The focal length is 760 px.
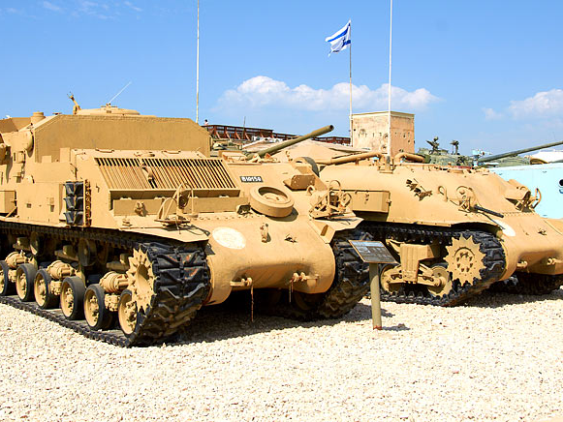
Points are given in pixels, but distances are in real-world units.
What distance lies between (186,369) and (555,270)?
795 cm

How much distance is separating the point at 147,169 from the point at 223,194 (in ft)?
3.46

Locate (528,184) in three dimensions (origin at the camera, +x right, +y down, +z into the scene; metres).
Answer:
(5.49, -0.59, 16.91)

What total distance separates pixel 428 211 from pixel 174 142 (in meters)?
4.46

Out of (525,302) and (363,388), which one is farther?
(525,302)

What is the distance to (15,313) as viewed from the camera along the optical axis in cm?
1178

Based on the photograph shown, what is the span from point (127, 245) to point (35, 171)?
2.92 meters

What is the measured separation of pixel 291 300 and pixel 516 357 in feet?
11.1

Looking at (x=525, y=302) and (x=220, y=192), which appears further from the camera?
(x=525, y=302)

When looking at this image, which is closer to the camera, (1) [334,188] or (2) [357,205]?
(1) [334,188]

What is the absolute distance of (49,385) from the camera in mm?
7233

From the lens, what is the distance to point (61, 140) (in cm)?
1148

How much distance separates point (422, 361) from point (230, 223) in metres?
2.99

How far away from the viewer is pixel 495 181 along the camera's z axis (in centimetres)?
1437

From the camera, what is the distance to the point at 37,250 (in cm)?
1203

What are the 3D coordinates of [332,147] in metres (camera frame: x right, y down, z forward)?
(1.37, -1.69, 20.25)

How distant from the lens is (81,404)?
6613mm

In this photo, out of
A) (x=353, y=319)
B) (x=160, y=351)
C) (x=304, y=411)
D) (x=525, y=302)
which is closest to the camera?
(x=304, y=411)

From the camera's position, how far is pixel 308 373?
7737 mm

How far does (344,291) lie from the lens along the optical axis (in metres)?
10.1

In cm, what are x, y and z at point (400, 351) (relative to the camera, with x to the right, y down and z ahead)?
(138, 163, 879)

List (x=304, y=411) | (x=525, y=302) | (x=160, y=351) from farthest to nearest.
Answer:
1. (x=525, y=302)
2. (x=160, y=351)
3. (x=304, y=411)

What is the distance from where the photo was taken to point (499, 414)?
6.54 m
